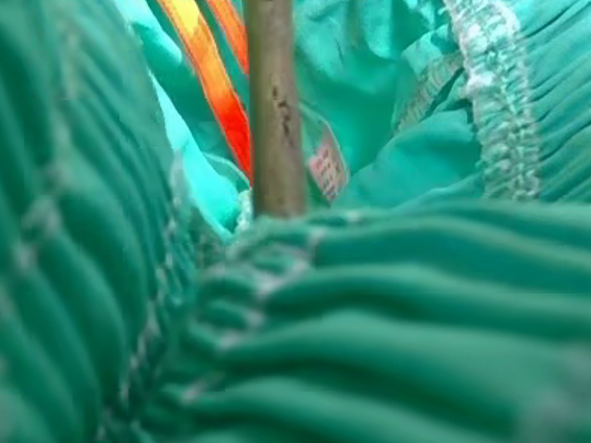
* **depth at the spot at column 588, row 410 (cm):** 9.0
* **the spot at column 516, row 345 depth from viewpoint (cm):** 10.0
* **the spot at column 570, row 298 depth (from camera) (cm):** 10.8
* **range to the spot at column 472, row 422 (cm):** 9.4
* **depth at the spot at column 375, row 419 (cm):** 9.9
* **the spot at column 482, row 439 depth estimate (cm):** 9.1
